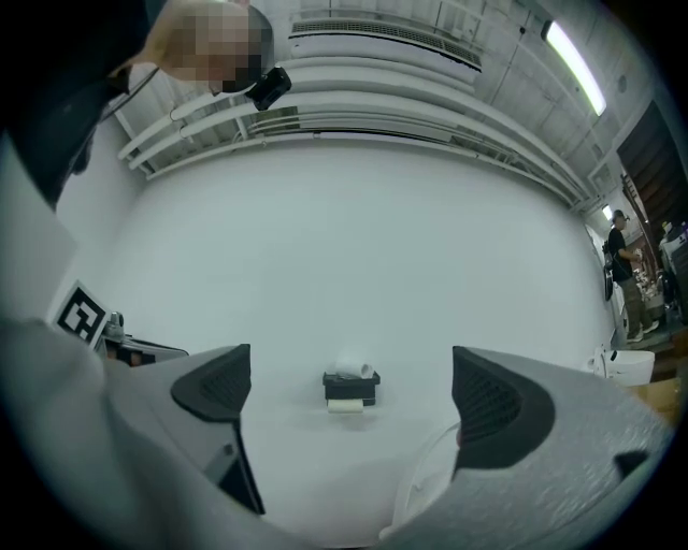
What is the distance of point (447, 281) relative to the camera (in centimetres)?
64.2

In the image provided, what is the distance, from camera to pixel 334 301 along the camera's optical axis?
604mm

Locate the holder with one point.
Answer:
(352, 387)

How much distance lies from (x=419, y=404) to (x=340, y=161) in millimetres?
1342

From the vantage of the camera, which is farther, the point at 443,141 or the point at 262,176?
the point at 443,141

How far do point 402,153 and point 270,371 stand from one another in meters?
1.54

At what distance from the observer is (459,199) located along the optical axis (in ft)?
2.81

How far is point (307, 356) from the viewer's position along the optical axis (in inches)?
20.68

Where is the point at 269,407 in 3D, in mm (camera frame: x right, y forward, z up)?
(-266, 446, -481)

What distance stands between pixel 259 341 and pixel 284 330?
106 millimetres

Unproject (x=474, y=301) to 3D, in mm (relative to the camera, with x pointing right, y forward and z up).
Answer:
(583, 608, -130)

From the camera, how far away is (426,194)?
33.38 inches

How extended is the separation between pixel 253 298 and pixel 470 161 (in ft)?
6.36

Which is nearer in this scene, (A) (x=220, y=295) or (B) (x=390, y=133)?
(A) (x=220, y=295)

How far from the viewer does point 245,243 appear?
0.70 meters

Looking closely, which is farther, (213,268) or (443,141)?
(443,141)

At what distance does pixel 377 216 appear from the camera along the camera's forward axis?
0.77 m

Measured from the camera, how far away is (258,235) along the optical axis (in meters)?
0.72
